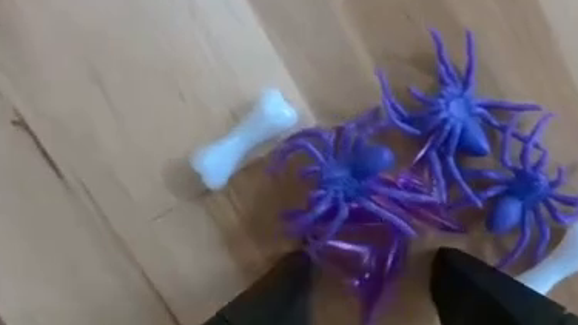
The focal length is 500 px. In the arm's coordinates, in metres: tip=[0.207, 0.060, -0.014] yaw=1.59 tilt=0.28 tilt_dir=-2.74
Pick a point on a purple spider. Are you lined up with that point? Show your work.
Purple spider: pixel (350, 185)
Where the gripper would land: (384, 269)
Error right in the image ≈ -0.008 m
Error up in the image ≈ 0.019 m
Image right, in the arm's axes = (cos(yaw), sin(yaw)) = (cos(1.59), sin(1.59)) = (-0.019, 1.000)
Image up, in the arm's axes = (-sin(yaw), cos(yaw)) = (-1.000, -0.019)
Move = error right × image right + error up × image up = -0.008 × (-0.019, 1.000) + 0.019 × (-1.000, -0.019) = (-0.019, -0.008) m
Goal = tip + move = (0.207, 0.060) + (-0.019, -0.008) = (0.188, 0.052) m
Distance to move = √((-0.019)² + (-0.008)²) = 0.021 m
Lined up (within 0.02 m)? 0.021 ≥ 0.02, so no
